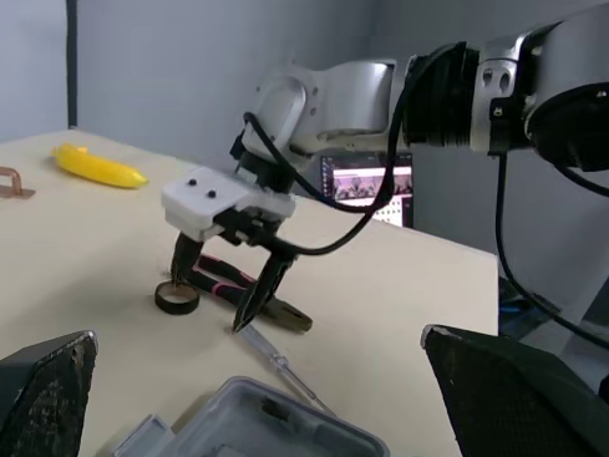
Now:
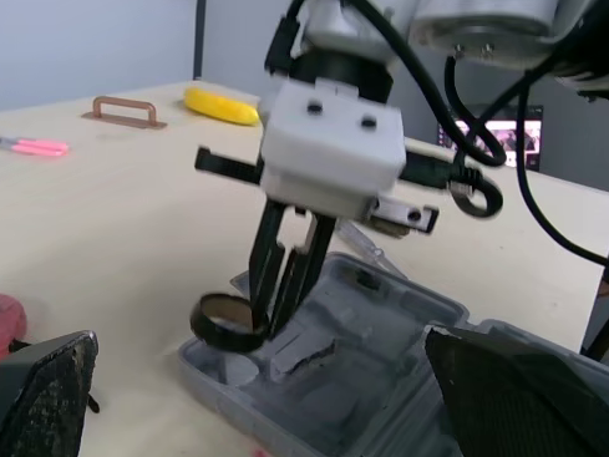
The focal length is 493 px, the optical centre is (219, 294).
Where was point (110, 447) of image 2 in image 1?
out of view
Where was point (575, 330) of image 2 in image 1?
hidden
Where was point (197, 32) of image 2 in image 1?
[68, 76]
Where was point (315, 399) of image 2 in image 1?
out of view
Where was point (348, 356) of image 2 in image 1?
out of view
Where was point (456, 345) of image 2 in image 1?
on the gripper
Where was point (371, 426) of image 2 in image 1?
out of view
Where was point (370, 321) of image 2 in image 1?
out of view
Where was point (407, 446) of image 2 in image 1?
out of view
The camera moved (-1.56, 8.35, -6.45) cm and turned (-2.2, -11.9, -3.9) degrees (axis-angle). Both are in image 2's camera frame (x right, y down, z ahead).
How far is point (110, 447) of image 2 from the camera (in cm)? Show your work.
In image 1: out of view, so can't triangulate
Depth ≈ 25.7 cm
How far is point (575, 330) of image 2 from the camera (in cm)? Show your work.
In image 1: hidden, so can't triangulate
Depth ≈ 38.4 cm
